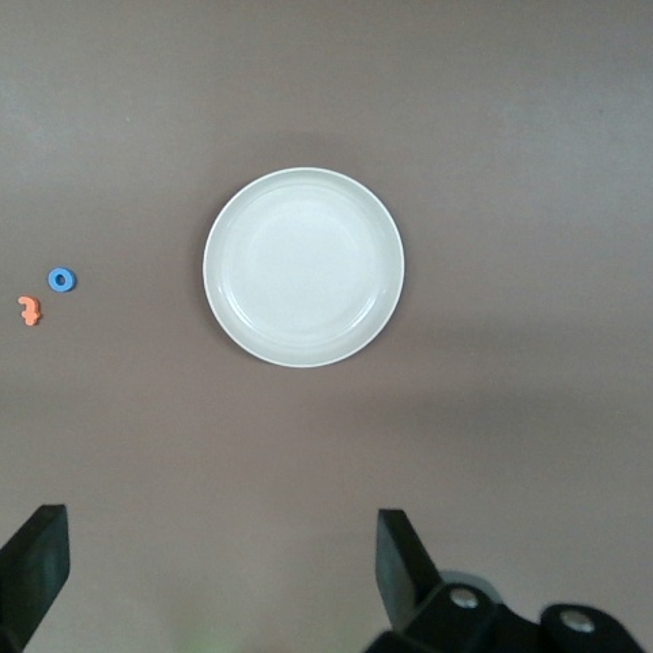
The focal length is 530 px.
The beige plate at 302,267 lies ahead of the gripper tips, along the gripper axis, by 0.390 m.
You point straight at the beige plate at 302,267 after moving 0.056 m right and 0.078 m up.
